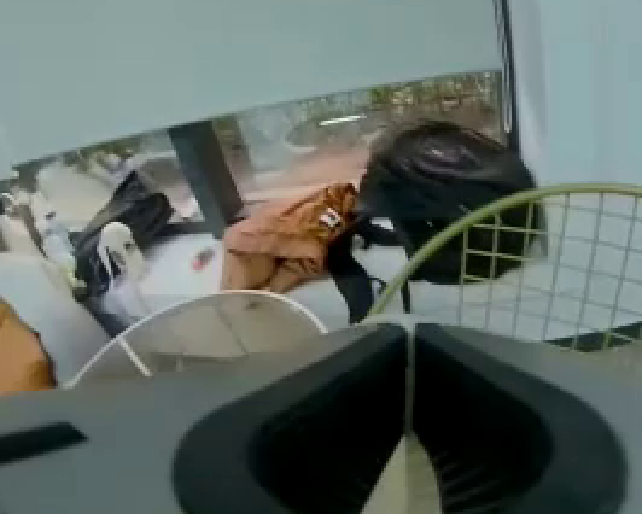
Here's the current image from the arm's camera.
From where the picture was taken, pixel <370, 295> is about 84.8 cm away.
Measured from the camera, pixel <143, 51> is 84.2 cm away.
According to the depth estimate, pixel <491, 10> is 58.2 cm from the camera.
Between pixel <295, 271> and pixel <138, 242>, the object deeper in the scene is pixel <138, 242>.
